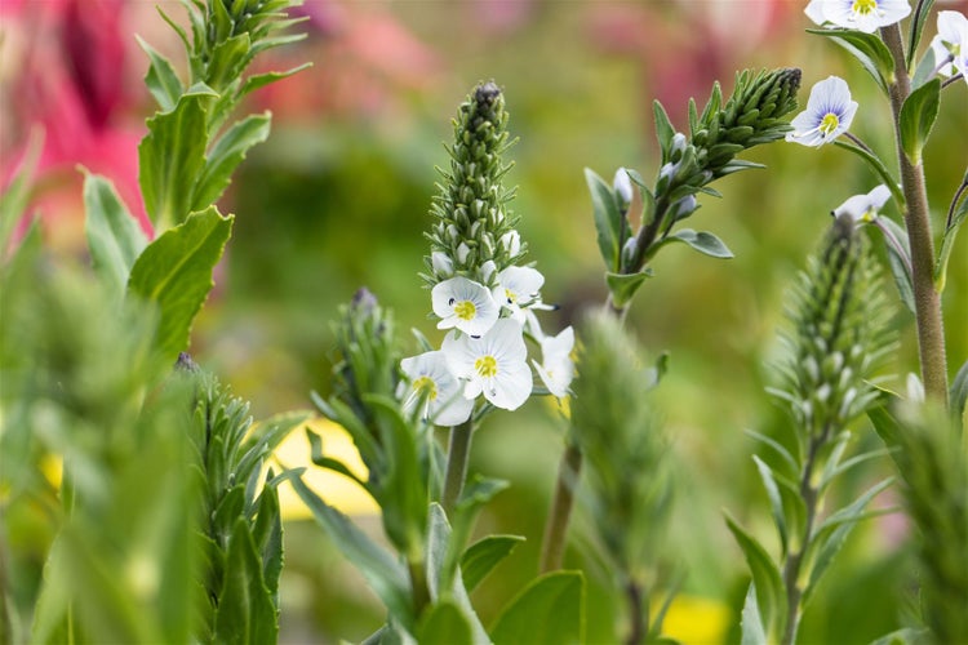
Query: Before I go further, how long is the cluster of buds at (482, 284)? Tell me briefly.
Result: Estimated 4 cm.
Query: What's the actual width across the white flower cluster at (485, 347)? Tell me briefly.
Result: Approximately 2 cm.
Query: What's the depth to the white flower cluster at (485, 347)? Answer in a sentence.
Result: It's 20 cm away.
